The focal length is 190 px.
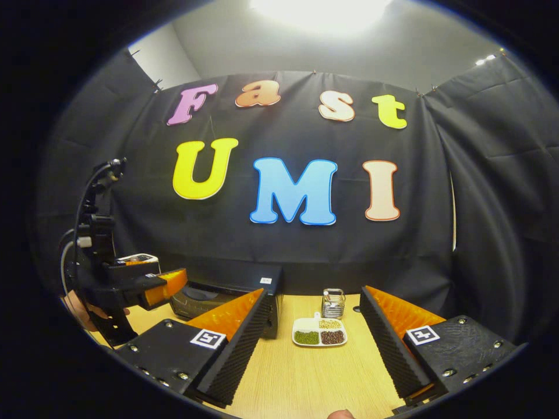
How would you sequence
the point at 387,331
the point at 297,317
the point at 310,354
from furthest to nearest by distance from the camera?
the point at 297,317, the point at 310,354, the point at 387,331

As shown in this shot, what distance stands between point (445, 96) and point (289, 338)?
5.038 feet

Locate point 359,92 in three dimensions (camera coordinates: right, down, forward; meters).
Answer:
(0.413, -0.760, 0.794)

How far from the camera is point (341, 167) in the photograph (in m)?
0.745

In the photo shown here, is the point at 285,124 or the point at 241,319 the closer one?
the point at 241,319

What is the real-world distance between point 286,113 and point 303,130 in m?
0.143

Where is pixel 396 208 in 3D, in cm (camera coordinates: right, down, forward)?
(50.9, -0.9, 70.9)

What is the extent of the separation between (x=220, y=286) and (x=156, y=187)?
74.3cm

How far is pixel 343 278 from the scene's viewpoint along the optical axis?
2.339 feet

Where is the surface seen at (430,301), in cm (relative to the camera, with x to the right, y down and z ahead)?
(72.3, 53.0, 59.7)

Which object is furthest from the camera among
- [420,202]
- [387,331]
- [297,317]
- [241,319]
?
[420,202]

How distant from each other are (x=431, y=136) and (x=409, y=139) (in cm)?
16.4

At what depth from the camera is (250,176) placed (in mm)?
786

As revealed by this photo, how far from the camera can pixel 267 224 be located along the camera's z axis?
762 mm

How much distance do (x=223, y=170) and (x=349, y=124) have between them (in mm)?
632

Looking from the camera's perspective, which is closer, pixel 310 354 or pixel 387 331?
pixel 387 331

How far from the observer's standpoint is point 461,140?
0.542 metres

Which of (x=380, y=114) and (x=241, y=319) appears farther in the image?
(x=380, y=114)

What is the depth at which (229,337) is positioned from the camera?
0.077m

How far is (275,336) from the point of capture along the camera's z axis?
41.3cm

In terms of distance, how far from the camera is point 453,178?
2.019 ft

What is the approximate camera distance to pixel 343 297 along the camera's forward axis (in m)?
0.544

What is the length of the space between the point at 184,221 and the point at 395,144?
1093mm
